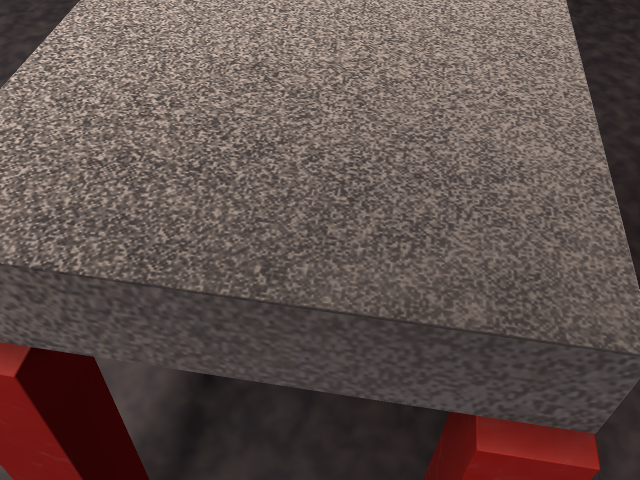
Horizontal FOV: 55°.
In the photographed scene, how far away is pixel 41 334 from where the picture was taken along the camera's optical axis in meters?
0.535

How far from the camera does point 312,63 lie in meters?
0.670

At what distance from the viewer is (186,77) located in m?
0.644

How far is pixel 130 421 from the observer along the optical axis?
1.124 meters

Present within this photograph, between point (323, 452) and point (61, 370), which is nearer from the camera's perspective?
point (61, 370)

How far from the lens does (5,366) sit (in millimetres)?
542

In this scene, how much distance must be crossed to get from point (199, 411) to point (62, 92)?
2.304 feet

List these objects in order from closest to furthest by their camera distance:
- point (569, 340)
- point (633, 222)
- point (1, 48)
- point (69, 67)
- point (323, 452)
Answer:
point (569, 340) < point (69, 67) < point (323, 452) < point (633, 222) < point (1, 48)

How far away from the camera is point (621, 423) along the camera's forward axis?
115.0cm

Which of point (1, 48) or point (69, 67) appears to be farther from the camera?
point (1, 48)

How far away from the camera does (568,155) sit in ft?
1.885

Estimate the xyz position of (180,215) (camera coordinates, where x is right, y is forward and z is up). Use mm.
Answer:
(-115, 507, 20)

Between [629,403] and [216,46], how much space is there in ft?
3.326

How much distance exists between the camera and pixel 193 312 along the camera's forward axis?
1.553ft

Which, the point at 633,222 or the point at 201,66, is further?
the point at 633,222

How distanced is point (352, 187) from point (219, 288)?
0.154 meters

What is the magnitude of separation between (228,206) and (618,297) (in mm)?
315

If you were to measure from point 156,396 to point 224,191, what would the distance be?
0.752 metres

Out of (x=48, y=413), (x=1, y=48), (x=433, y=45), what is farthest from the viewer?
(x=1, y=48)

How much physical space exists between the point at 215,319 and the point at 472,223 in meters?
0.224

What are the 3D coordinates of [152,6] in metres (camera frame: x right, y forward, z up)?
(-0.204, 0.746, 0.284)

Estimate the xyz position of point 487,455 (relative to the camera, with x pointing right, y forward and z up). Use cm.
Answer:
(13.8, 50.7, -17.8)

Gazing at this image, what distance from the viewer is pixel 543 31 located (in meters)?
0.732
